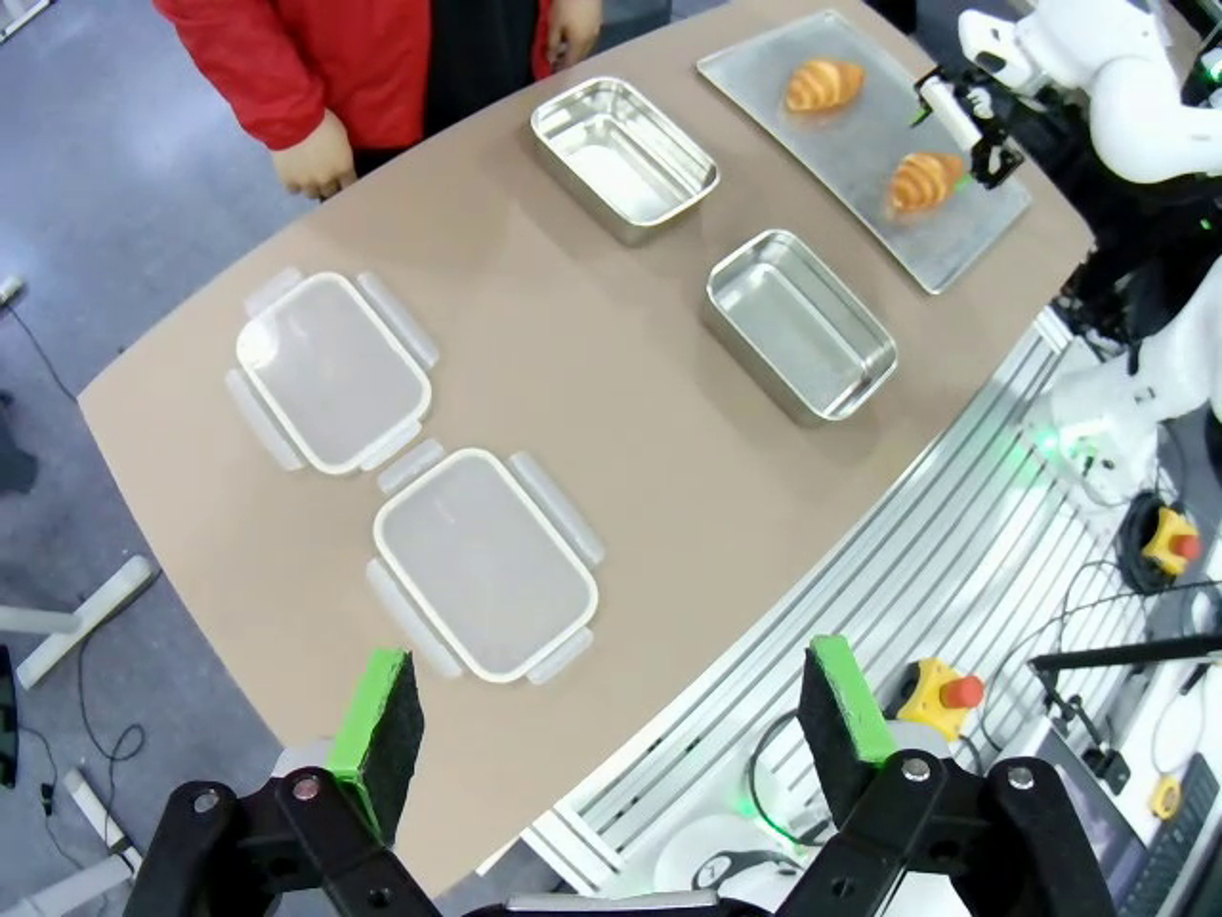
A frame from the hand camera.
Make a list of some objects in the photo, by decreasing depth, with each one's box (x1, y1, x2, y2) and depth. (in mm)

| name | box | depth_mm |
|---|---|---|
| red emergency stop button | [1170, 535, 1203, 562] | 772 |
| grey metal tray | [697, 11, 1031, 292] | 767 |
| croissant | [785, 59, 865, 113] | 739 |
| croissant | [890, 153, 964, 212] | 726 |
| rectangular metal container | [531, 76, 720, 245] | 709 |
| rectangular metal container | [703, 229, 897, 426] | 682 |
| red emergency stop button | [939, 676, 985, 709] | 657 |
| clear plastic lid | [237, 273, 432, 476] | 599 |
| clear plastic lid | [374, 449, 598, 682] | 581 |

